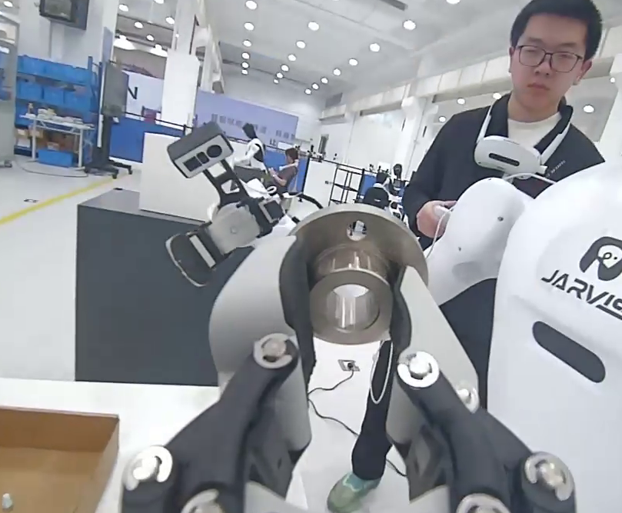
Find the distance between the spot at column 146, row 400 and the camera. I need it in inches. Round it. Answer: 26 in
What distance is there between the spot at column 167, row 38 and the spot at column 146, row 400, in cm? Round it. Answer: 772 cm
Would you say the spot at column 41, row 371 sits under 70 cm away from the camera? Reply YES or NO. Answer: NO
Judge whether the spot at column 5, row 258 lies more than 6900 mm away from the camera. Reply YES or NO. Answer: NO
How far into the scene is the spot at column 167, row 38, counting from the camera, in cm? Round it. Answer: 681 cm
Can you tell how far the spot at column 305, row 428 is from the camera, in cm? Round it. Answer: 10 cm
